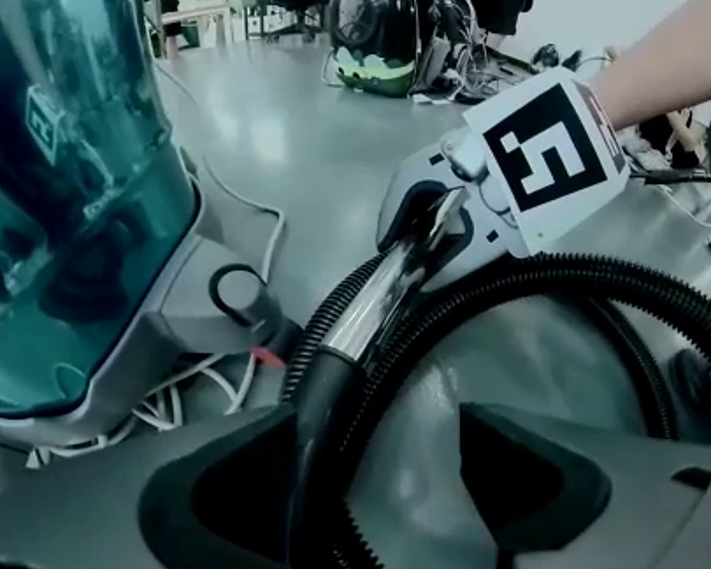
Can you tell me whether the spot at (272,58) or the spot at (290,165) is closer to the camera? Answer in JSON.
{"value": "spot at (290,165)"}
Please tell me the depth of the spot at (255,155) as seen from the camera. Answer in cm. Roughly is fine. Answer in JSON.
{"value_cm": 47}
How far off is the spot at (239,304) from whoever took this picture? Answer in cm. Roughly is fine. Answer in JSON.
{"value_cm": 17}
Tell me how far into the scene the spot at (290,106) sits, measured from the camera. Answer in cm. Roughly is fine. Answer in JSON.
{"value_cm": 66}
